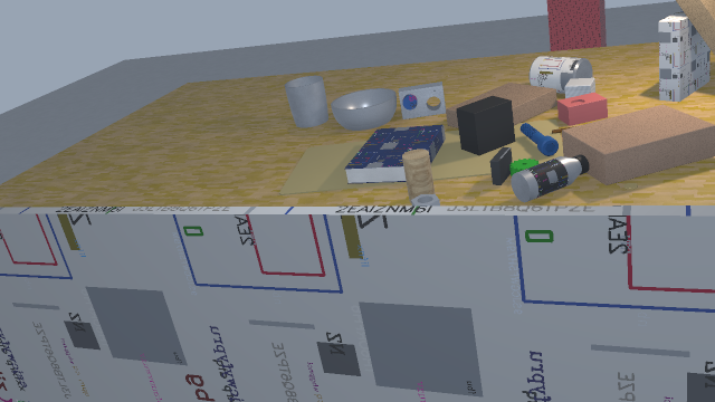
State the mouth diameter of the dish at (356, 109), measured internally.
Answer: about 13.3 cm
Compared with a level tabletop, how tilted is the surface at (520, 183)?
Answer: about 89°
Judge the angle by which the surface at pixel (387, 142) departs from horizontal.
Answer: about 0°
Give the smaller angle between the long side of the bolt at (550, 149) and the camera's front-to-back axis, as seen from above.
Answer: about 4°
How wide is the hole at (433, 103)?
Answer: about 3.1 cm
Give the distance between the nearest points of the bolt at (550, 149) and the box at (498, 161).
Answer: about 6.5 cm
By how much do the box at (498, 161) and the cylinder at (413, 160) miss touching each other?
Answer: about 9.2 cm
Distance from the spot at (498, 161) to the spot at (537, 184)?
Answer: about 8.9 cm
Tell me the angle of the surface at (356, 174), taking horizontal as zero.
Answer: about 89°
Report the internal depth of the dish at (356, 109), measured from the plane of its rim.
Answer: about 4.9 cm
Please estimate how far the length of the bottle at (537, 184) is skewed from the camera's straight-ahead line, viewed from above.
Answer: about 69°
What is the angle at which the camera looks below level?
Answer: about 24°
